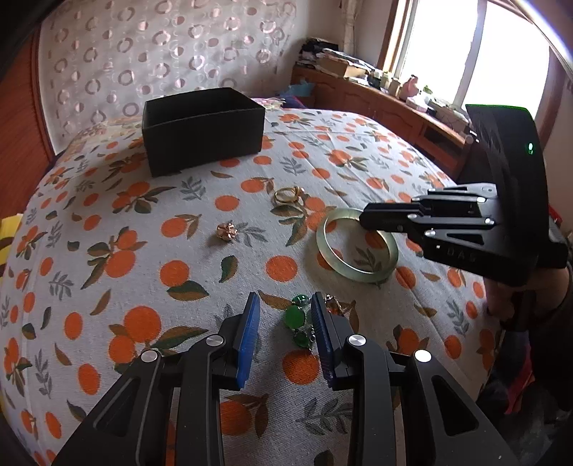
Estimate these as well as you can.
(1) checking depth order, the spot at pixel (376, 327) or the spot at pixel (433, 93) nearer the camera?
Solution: The spot at pixel (376, 327)
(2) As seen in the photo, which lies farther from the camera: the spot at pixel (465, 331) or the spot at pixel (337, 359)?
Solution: The spot at pixel (465, 331)
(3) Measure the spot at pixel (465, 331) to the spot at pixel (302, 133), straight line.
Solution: Approximately 0.317 meters
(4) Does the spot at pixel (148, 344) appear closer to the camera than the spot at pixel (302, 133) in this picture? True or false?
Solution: True
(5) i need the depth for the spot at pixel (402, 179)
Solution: Approximately 0.264 meters
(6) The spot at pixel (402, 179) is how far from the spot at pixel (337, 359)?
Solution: Approximately 0.273 meters
